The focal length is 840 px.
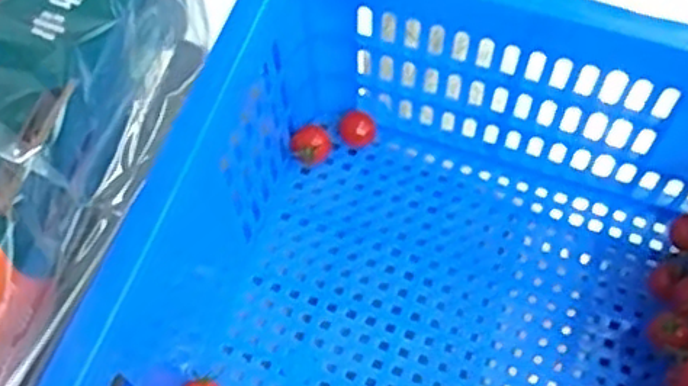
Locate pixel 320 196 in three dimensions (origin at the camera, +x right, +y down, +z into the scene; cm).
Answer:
(-1.7, 0.3, 57.2)

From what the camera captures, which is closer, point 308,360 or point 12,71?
point 12,71

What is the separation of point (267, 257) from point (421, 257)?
102mm

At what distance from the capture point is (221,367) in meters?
0.52

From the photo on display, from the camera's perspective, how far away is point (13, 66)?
1.228 feet

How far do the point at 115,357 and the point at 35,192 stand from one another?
90 mm

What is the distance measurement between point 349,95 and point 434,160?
7.6 cm

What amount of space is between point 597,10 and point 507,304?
197 mm

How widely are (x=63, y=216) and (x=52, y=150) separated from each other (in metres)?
0.06

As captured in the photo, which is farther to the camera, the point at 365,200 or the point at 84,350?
the point at 365,200

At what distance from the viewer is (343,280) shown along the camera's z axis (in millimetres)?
550

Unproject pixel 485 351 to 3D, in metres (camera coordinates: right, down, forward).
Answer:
(0.090, 0.101, 0.535)

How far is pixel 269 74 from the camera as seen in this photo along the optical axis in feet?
1.64

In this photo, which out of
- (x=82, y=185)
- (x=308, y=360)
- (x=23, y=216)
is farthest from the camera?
(x=308, y=360)

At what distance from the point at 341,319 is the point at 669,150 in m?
0.23

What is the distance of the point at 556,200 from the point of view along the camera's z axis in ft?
1.87

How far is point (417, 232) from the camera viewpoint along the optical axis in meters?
0.57

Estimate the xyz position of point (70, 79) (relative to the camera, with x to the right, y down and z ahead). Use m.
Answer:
(-0.121, -0.051, 0.368)

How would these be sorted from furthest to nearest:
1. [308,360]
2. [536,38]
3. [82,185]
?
[308,360] → [536,38] → [82,185]

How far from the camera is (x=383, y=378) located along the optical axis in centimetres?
52.6

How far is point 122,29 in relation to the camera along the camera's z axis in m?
0.40

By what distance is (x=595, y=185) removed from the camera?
22.22 inches

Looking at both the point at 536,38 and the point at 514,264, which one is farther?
the point at 514,264
